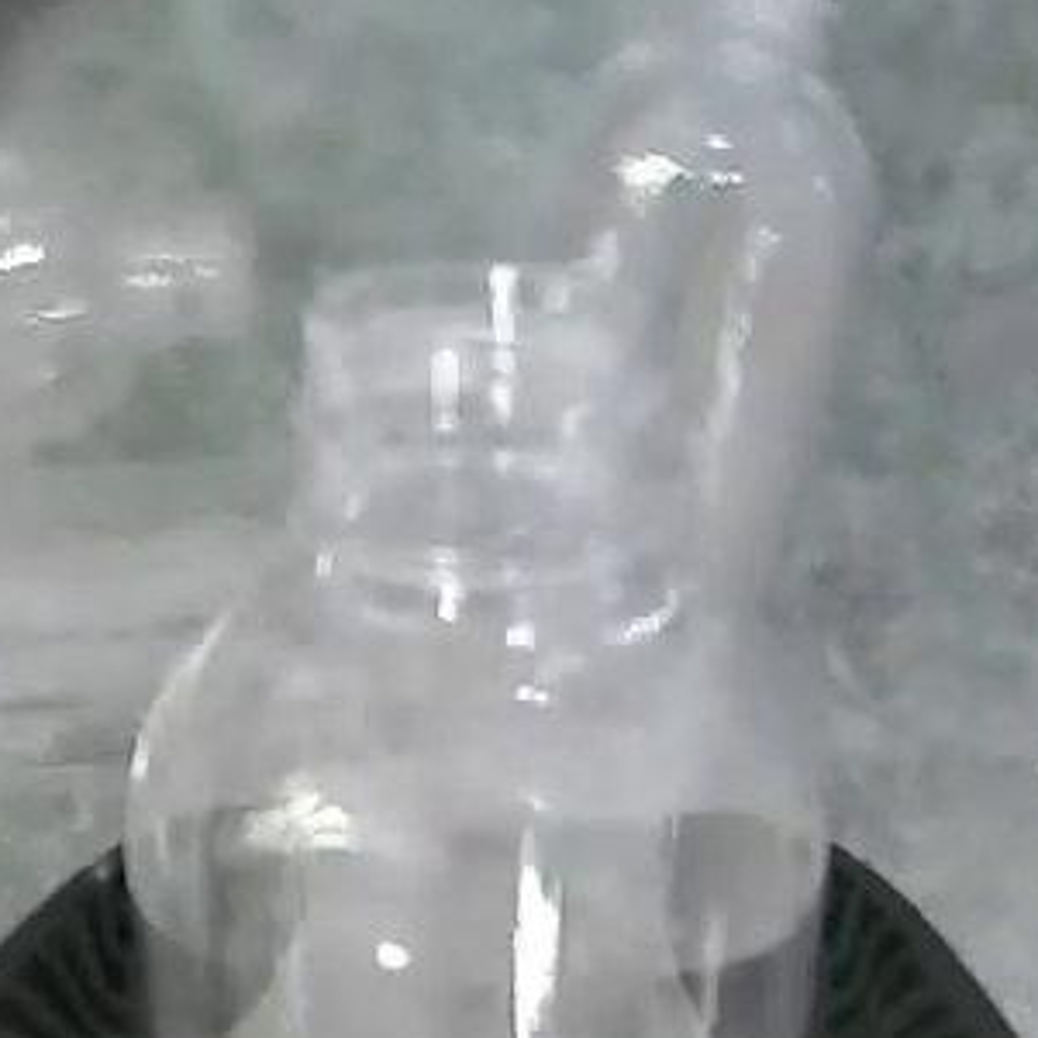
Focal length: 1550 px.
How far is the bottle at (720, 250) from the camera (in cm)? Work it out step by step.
Physical size ≈ 4.6 cm
Opposite edges: (545, 215), (852, 277)
Size in the image = sqrt((852 - 545)^2 + (277 - 215)^2) = 313 px
Distance = focal length * physical size / size in the image = 1550 * 4.6 / 313 = 22.8 cm
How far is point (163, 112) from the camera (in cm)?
21.3
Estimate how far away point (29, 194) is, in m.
0.213
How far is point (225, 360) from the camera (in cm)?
21.9
